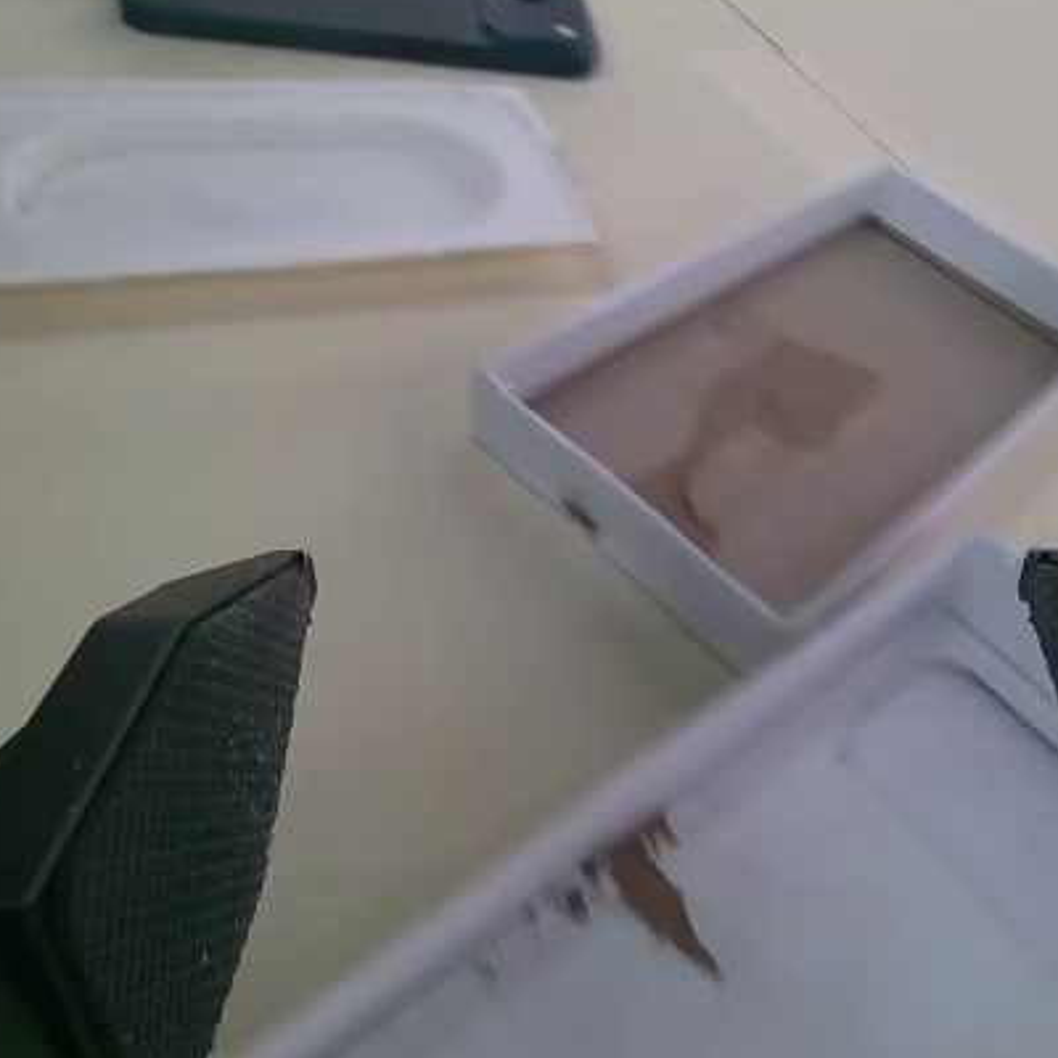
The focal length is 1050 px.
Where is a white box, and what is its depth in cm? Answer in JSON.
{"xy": [741, 622], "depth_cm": 21.8}
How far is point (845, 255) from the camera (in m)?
0.343
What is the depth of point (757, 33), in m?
0.443
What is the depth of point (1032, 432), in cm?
29.3
